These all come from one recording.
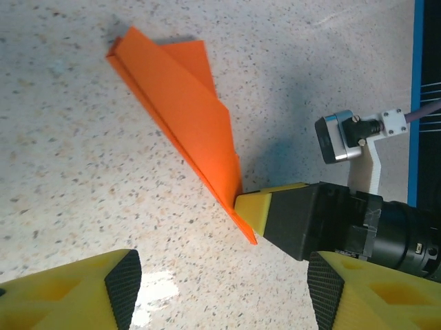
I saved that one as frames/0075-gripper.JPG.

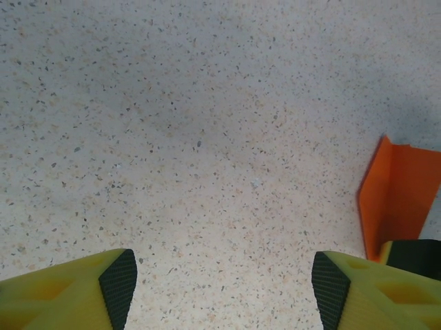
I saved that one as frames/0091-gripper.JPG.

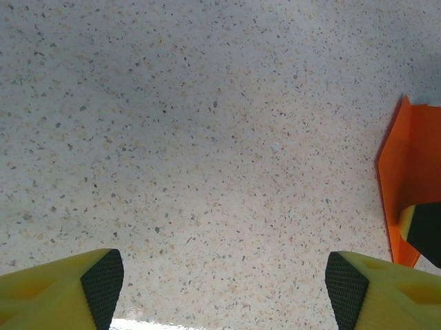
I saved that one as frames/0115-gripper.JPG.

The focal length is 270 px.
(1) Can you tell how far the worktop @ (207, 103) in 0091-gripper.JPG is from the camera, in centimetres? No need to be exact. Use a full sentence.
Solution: Measured from the camera, the worktop @ (207, 103) in 0091-gripper.JPG is 24 cm away.
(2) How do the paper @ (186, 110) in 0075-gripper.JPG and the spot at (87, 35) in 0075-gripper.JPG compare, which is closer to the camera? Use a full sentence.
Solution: Comparing the paper @ (186, 110) in 0075-gripper.JPG with the spot at (87, 35) in 0075-gripper.JPG, the nearer to the camera is the spot at (87, 35) in 0075-gripper.JPG.
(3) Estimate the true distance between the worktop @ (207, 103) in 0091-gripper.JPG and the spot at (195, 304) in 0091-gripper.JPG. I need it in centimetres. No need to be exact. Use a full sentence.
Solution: Between the worktop @ (207, 103) in 0091-gripper.JPG and the spot at (195, 304) in 0091-gripper.JPG, the distance is 17 cm.
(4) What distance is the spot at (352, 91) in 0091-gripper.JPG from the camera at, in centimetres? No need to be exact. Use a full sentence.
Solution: The spot at (352, 91) in 0091-gripper.JPG lies at roughly 31 cm from the camera.
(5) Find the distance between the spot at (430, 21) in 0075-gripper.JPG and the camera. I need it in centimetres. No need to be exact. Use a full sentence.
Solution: The camera sees the spot at (430, 21) in 0075-gripper.JPG at a depth of 62 cm.
